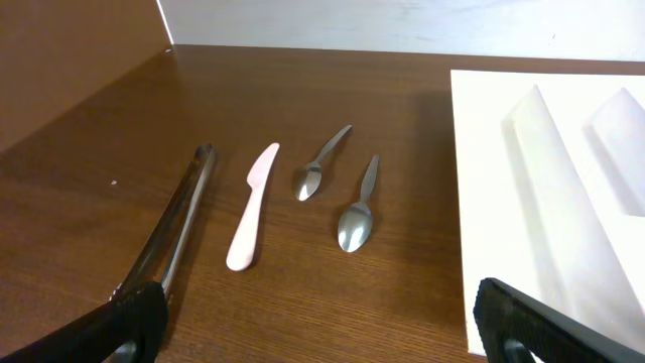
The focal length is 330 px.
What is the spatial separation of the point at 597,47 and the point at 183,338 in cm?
64.2

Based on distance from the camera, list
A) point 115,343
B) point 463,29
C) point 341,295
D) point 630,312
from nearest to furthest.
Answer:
point 115,343 → point 630,312 → point 341,295 → point 463,29

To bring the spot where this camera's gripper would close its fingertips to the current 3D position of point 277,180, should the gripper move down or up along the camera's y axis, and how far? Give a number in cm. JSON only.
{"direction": "up", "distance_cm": 3.5}

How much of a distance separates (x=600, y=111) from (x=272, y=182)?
14.18 inches

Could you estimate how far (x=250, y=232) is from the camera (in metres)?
0.29

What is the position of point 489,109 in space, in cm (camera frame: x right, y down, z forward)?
(19.9, -8.8, 39.1)

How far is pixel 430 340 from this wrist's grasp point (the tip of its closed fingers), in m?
0.16

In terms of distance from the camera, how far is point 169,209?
311 millimetres

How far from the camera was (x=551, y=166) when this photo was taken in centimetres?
28.3

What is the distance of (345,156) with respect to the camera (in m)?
0.36

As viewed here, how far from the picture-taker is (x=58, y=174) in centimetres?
37.9

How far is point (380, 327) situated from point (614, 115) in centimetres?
32.7

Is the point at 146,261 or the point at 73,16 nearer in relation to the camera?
the point at 146,261

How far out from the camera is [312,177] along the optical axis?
324 mm

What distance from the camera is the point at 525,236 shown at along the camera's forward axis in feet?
0.88

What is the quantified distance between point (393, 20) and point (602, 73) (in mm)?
312

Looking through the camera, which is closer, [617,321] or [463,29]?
[617,321]

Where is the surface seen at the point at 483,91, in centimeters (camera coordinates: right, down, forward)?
(18.8, -10.7, 38.2)

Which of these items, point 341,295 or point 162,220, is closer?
point 341,295

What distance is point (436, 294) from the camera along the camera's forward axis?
0.24m

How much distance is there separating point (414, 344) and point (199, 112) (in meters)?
0.40

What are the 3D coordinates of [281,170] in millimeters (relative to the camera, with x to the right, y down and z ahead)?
(-45, -12, 354)

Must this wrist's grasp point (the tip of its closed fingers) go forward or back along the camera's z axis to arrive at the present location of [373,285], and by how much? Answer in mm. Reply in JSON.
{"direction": "forward", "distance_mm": 152}

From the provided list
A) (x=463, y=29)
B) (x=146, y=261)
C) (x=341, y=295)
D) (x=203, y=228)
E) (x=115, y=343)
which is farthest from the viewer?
(x=463, y=29)

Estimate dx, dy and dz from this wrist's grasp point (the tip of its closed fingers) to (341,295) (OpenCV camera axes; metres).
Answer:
(0.014, 0.051, 0.147)

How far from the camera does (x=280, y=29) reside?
0.60m

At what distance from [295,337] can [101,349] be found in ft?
0.56
